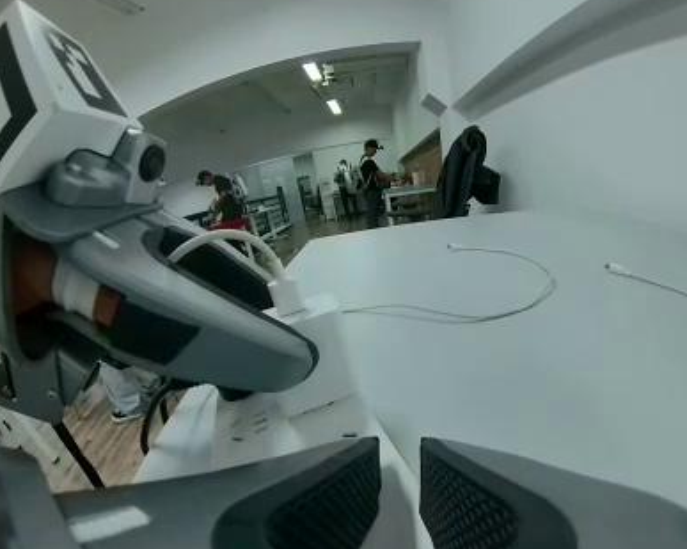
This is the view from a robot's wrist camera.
Which of these two is further from the camera: the matte power strip seen at column 252, row 416, point column 540, row 445?
Answer:
The matte power strip seen at column 252, row 416.
Would you say point column 384, row 299 or point column 311, row 194 is farther from the camera?
Answer:
Point column 311, row 194.
point column 379, row 127 vs point column 647, row 219, which is further away
Answer:
Point column 379, row 127.
Point column 334, row 189 is how far from the matte power strip seen at column 252, row 416? In cm, please.
Answer:
Around 590.6 centimetres.
What's the difference between how far point column 334, row 189 is and how far point column 284, row 418 is from the camera? In cm, please.
Answer:
Around 559.0 centimetres.
I'm wondering how far point column 647, row 219 is from point column 384, row 299. In cm, please.
Answer:
Around 100.5 centimetres.
How much distance lies between point column 284, row 418 and point column 379, row 127, point to point? In cm, please.
Answer:
Around 636.2 centimetres.
